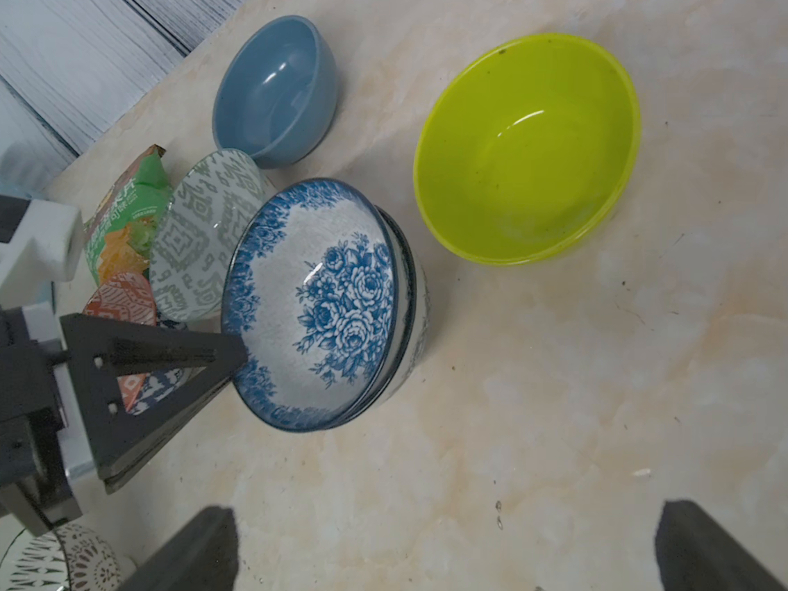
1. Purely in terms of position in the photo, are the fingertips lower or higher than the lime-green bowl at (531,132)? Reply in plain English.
The fingertips are lower in the photo.
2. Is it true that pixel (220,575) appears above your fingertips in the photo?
No.
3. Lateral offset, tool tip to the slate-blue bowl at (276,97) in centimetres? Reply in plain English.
From here, 14.0 cm to the left.
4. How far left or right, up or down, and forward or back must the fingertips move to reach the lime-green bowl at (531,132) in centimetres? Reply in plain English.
Roughly 5.0 cm to the right, 2.1 cm up and 19.8 cm forward.
